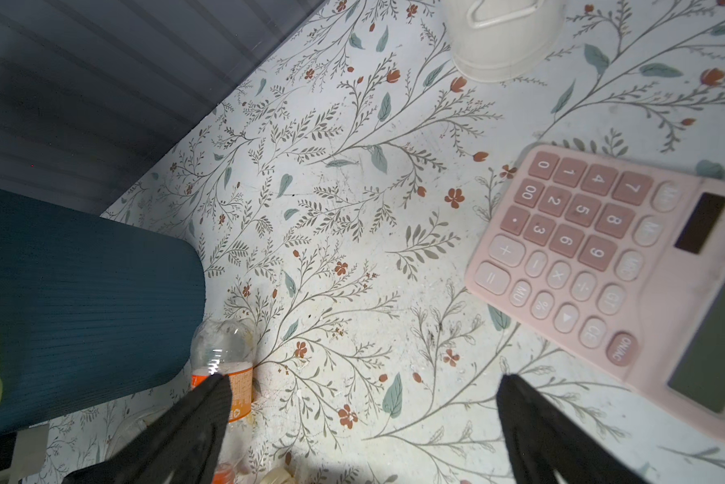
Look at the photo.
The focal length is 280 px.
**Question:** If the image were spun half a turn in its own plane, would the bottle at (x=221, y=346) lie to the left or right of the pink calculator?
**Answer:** right

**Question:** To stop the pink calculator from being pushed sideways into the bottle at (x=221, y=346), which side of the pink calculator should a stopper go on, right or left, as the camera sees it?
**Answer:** left

